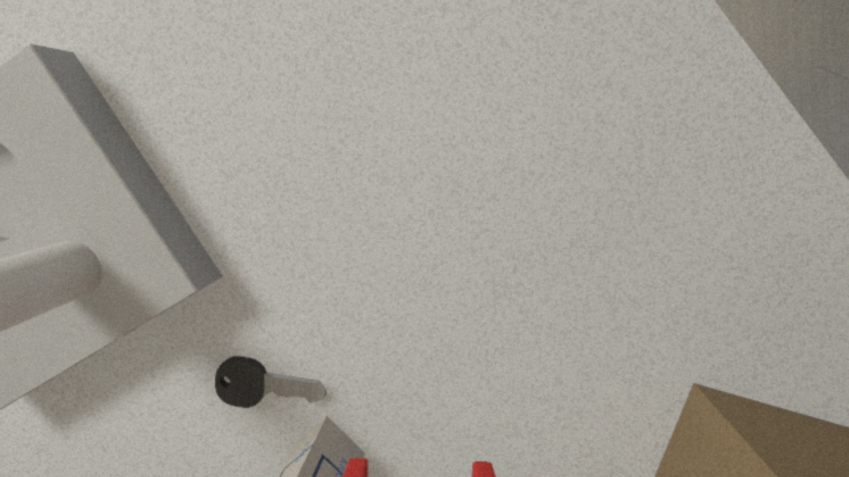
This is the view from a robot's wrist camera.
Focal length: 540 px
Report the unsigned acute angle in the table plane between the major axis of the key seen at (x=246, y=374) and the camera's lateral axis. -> 7°.
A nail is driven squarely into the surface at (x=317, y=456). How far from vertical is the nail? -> 90°.
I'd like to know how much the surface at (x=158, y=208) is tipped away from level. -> 90°.
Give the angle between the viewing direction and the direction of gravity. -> 12°.
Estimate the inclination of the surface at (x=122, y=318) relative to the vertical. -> 90°.
